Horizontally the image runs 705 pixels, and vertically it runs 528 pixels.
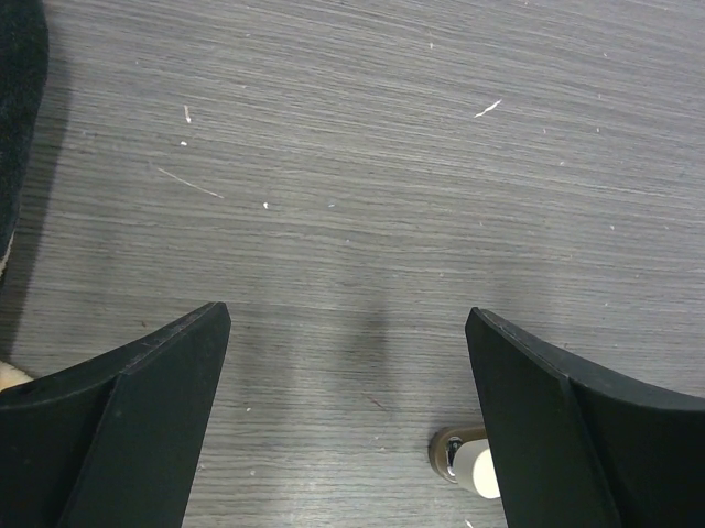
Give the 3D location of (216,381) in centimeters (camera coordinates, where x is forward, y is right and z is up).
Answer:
(13.7, -4.4, -3.7)

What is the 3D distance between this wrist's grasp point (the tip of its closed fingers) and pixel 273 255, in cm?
9.6

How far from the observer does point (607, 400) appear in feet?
0.23

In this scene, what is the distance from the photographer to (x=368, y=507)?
21.8 centimetres

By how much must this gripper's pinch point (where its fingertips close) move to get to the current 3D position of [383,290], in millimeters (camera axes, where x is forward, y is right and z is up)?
(93, 20, 3)

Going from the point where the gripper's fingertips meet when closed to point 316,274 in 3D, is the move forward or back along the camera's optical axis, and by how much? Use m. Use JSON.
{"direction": "forward", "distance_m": 0.087}

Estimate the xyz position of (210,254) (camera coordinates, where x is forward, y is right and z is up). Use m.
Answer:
(0.226, -0.075, 0.006)

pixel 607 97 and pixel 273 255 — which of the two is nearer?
pixel 273 255

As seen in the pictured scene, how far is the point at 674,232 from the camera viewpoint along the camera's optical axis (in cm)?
29.4

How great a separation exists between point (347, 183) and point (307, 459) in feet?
0.49

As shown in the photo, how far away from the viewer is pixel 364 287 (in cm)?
24.0

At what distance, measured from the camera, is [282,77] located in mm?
255

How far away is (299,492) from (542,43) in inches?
12.88

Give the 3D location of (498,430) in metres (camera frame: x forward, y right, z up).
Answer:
(0.118, 0.040, -0.046)

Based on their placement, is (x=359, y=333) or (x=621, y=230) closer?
(x=359, y=333)

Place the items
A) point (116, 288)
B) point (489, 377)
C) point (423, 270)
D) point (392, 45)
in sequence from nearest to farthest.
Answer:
1. point (489, 377)
2. point (116, 288)
3. point (423, 270)
4. point (392, 45)

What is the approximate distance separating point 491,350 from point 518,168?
0.19 meters

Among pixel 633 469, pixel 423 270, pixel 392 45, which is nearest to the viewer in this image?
pixel 633 469

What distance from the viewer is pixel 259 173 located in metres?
0.24

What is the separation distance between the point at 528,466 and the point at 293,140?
0.674 feet

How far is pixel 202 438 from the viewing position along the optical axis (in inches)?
4.90

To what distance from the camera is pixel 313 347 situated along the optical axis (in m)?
0.23

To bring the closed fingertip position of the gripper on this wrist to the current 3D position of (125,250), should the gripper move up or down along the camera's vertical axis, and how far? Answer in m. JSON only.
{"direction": "up", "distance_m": 0.025}

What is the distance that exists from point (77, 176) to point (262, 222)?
97mm

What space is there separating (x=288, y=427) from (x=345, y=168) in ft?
0.48

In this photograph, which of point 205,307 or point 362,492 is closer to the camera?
point 205,307

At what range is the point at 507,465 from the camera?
11.1 centimetres
